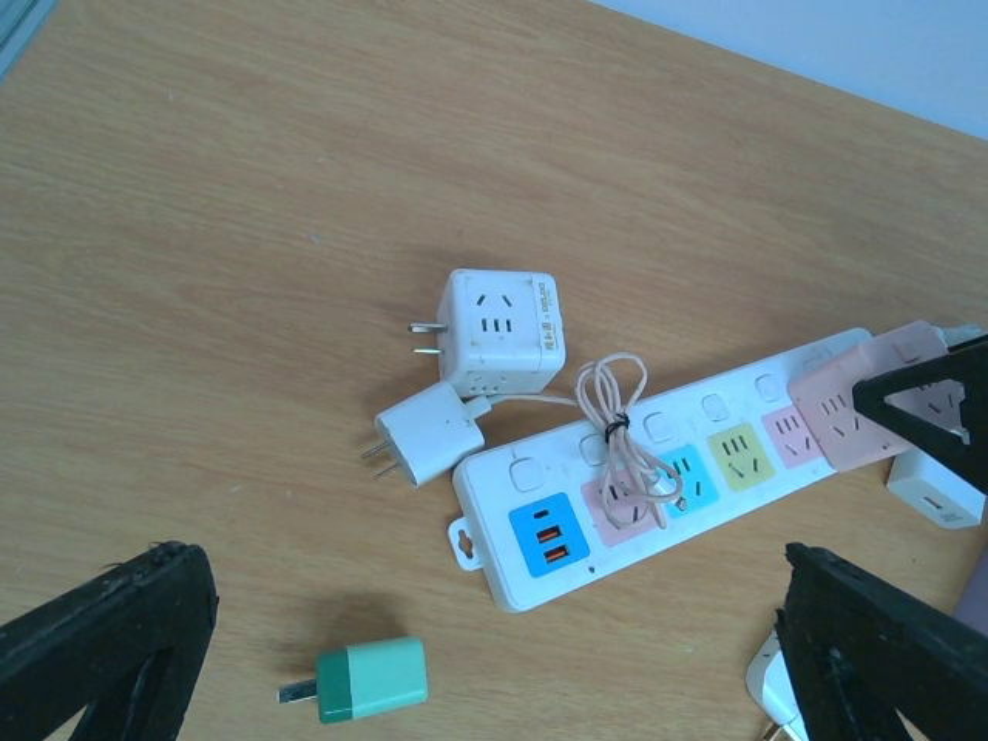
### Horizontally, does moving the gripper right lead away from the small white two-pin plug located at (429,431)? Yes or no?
yes

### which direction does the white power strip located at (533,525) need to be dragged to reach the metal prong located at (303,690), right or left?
left

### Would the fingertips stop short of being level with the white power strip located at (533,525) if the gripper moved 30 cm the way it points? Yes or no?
no

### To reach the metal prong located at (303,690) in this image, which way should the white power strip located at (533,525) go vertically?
down

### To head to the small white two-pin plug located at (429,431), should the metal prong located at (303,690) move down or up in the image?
up

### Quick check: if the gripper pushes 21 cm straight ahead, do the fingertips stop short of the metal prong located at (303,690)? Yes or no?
no

